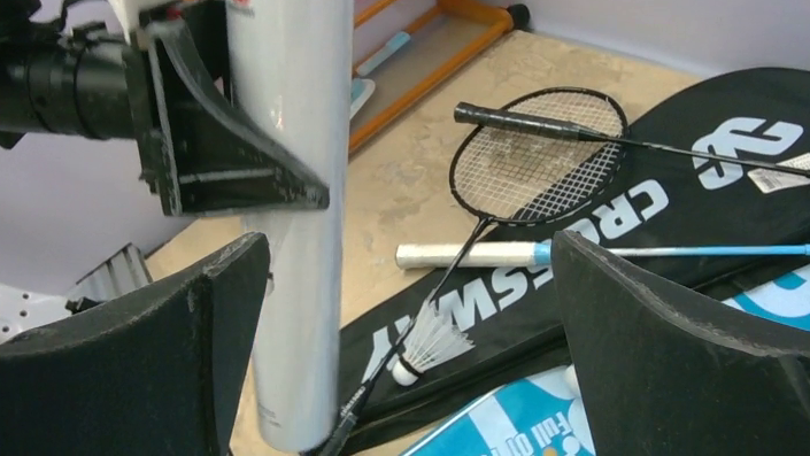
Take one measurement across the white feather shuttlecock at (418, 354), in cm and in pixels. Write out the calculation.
Real size: about 7.8 cm
Endpoints: (395, 378), (451, 322)
Size in pixels = sqrt((451 - 395)^2 + (378 - 322)^2) = 79 px
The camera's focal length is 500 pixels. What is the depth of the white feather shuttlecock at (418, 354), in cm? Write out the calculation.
Depth = focal length * real size / size in pixels = 500 * 7.8 / 79 = 49.4 cm
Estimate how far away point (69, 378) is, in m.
0.063
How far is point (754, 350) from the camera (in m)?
0.062
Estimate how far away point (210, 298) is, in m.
0.106
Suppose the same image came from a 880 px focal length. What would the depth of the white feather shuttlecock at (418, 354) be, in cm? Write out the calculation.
Depth = focal length * real size / size in pixels = 880 * 7.8 / 79 = 86.9 cm
